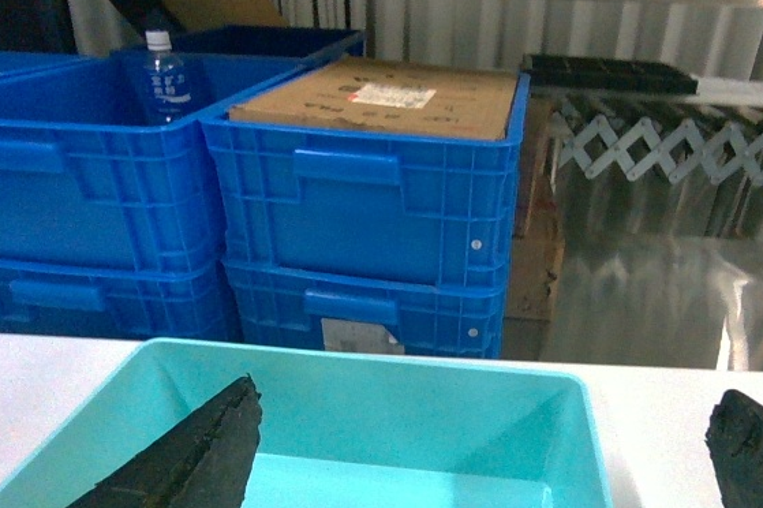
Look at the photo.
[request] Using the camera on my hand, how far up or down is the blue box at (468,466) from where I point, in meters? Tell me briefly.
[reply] Approximately 0.265 metres down.
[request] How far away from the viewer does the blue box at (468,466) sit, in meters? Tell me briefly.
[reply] Estimated at 0.418 metres.
